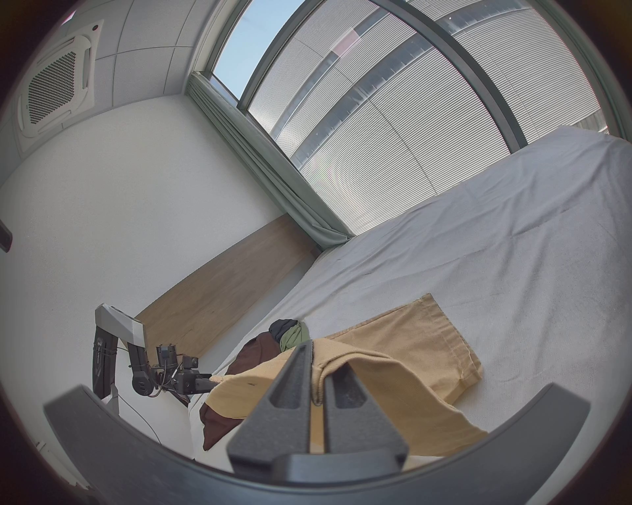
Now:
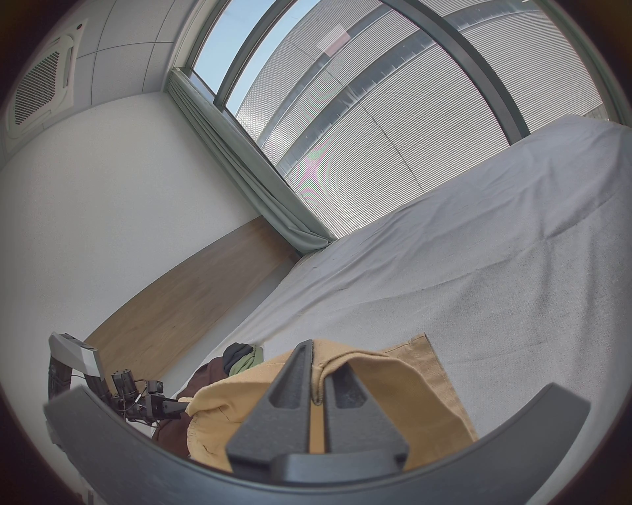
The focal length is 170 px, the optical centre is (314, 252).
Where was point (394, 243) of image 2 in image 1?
[408, 238]
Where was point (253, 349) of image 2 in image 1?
[298, 322]
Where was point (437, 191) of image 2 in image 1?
[444, 195]
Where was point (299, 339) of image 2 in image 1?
[338, 310]
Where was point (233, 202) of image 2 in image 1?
[259, 200]
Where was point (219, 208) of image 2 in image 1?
[248, 206]
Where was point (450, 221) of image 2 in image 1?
[451, 222]
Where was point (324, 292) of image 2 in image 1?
[353, 276]
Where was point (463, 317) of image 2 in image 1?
[453, 283]
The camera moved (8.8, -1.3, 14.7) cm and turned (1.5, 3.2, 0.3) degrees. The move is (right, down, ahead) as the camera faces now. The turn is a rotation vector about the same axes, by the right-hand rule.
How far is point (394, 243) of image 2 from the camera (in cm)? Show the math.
Match in image 1: (408, 238)
Lens distortion: too large to triangulate
Depth: about 51.4 cm
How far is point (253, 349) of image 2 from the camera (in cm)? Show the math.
Match in image 1: (298, 322)
Lens distortion: too large to triangulate
Depth: about 44.7 cm
